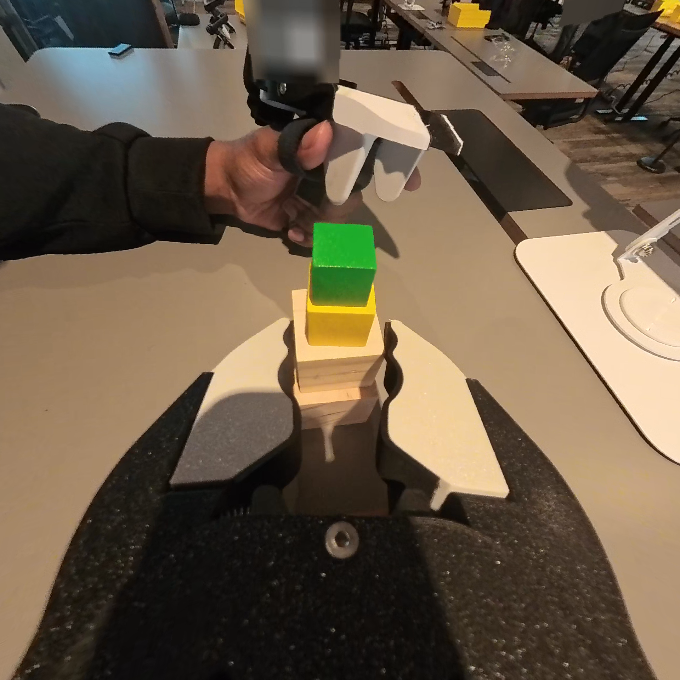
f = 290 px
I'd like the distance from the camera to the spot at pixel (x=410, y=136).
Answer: ~6 in
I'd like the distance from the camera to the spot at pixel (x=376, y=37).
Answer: ~133 in
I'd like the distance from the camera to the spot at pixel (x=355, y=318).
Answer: ~4 in
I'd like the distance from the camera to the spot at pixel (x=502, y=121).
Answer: ~18 in
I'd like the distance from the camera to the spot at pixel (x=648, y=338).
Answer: ~9 in
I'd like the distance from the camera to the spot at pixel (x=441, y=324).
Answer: ~10 in
